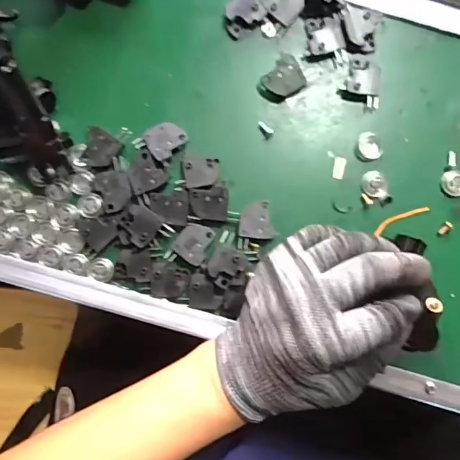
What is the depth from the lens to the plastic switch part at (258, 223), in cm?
30.9
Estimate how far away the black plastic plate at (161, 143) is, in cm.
31.0
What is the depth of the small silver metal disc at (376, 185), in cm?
31.7
